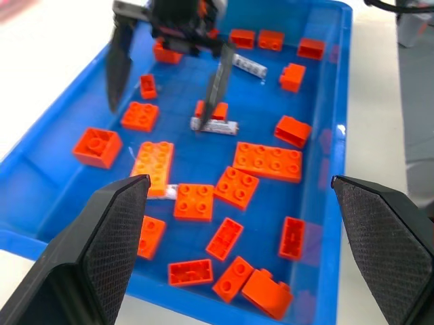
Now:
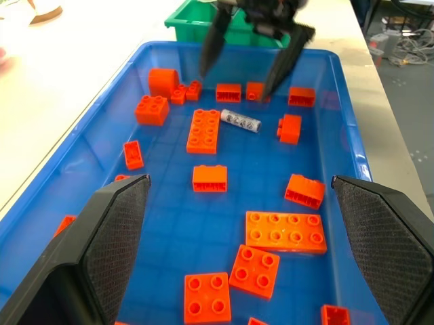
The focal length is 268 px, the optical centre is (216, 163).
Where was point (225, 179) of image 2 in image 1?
[225, 114]
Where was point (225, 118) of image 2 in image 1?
[234, 62]
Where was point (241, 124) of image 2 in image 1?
[248, 69]
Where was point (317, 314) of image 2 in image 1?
[281, 223]
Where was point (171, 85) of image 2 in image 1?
hidden
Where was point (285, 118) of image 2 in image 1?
[289, 67]
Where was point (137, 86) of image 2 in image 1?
hidden
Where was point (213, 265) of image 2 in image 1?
[204, 179]
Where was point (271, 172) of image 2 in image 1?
[267, 113]
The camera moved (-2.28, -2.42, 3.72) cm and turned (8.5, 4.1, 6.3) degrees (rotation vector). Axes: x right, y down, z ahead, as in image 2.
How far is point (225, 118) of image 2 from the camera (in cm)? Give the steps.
Match in image 1: (234, 62)
Lens distortion: small
Corrected for the turn = (234, 62) rotated by (-8.5, -4.1, -6.3) degrees = (206, 105)
Parallax in x = 206 − 225 = -19 px
Pixels from centre = 206 − 216 = -10 px
Depth = (focal length × move right − pixels from centre × move ahead) / parallax = (268 × (-2.28) − (-10) × 3.72) / (-19) = (-611.04 − (-37.2)) / (-19) = -573.84 / (-19) = 30.2 cm
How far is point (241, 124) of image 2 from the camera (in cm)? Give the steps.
Match in image 1: (248, 69)
Lens distortion: small
Corrected for the turn = (248, 69) rotated by (-8.5, -4.1, -6.3) degrees = (220, 110)
Parallax in x = 220 − 241 = -21 px
Pixels from centre = 220 − 216 = 4 px
Depth = (focal length × move right − pixels from centre × move ahead) / parallax = (268 × (-2.28) − 4 × 3.72) / (-21) = (-611.04 − 14.88) / (-21) = -625.92 / (-21) = 29.8 cm
